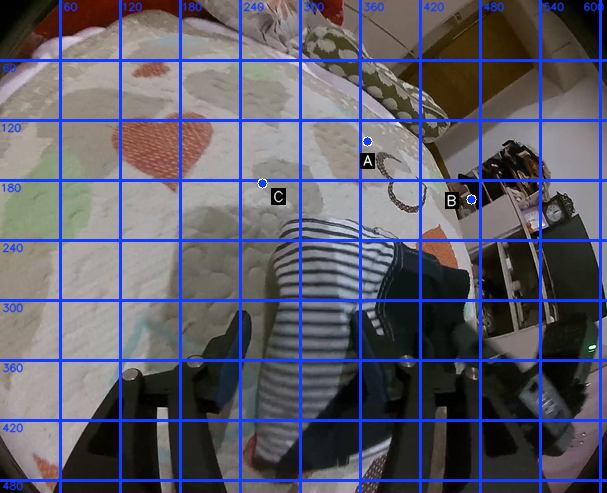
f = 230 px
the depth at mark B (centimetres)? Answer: Estimated at 169.9 cm.
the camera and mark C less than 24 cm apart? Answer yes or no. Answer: yes
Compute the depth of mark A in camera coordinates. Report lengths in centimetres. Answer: Mark A sits about 30.9 cm away.
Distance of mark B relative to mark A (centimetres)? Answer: roughly 205.4 cm
